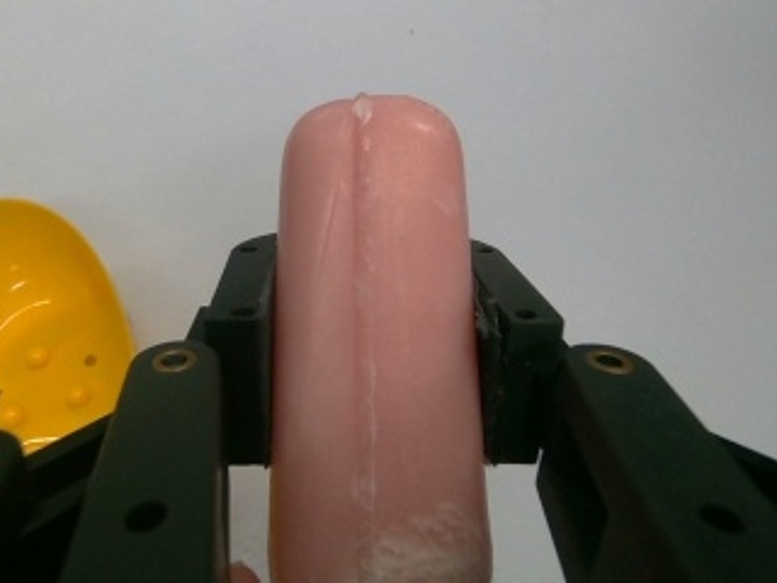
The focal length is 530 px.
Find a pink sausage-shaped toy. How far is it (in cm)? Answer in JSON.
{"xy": [380, 516], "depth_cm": 7.1}
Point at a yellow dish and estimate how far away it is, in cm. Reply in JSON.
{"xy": [1, 351], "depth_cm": 18.2}
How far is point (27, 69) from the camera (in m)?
0.27
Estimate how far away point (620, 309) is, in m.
0.25
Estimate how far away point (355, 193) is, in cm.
8.6
